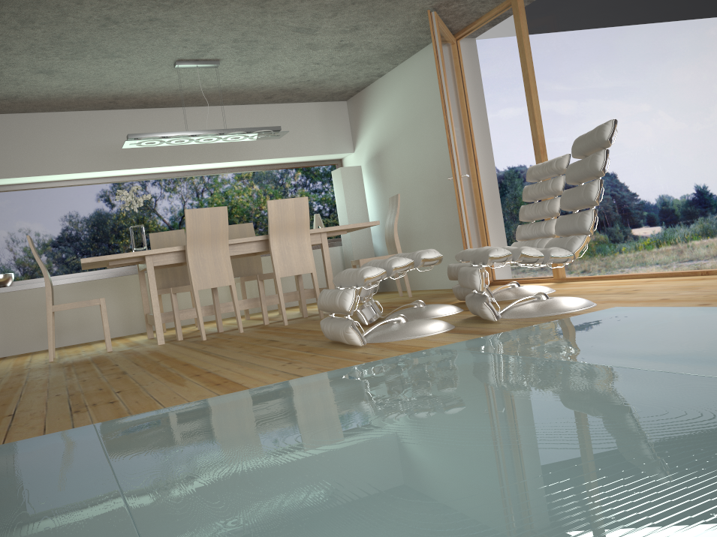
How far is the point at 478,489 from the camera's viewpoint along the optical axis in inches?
47.3

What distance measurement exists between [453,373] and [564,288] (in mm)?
2929

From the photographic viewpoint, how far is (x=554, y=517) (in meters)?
1.04

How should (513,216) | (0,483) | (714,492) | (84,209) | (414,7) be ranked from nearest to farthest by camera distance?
(714,492) < (0,483) < (414,7) < (84,209) < (513,216)

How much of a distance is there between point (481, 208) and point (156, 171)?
3730 mm

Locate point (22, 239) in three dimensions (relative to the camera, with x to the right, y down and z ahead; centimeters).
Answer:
(-362, -31, 712)

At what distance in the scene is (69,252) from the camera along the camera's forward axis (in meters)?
7.31

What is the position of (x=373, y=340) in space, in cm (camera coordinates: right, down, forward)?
(8, 38, 346)

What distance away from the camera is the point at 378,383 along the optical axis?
2.33 metres

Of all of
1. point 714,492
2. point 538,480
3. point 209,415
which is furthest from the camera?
point 209,415

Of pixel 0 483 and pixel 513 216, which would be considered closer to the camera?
pixel 0 483

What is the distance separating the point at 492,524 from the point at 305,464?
56 centimetres

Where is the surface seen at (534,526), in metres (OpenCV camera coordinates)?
(0.27, 0.39, 1.02)

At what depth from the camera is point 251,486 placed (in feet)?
4.61

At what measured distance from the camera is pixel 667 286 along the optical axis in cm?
408

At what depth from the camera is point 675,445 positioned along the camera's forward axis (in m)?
1.28

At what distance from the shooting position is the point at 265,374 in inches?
115

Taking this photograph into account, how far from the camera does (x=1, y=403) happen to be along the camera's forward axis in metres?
3.27

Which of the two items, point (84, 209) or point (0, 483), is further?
point (84, 209)

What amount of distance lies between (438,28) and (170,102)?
126 inches

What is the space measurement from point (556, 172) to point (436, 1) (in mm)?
1789

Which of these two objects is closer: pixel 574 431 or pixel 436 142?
pixel 574 431

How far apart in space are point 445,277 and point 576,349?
4.49 metres
